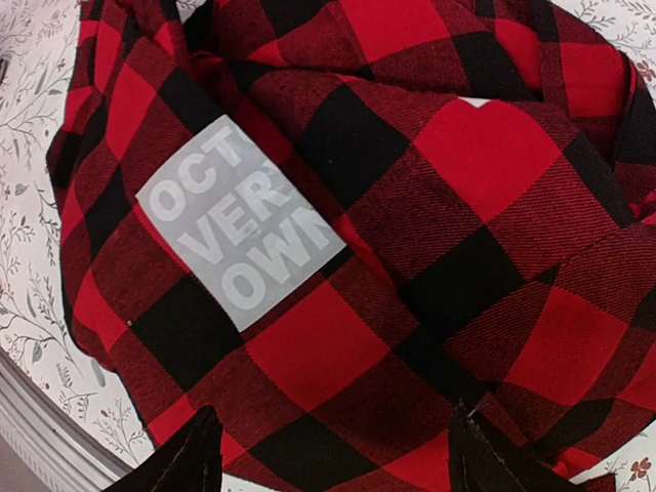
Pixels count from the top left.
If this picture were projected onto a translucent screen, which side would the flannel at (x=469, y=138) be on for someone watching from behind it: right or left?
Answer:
Left.
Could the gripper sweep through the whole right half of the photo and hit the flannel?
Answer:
Yes.
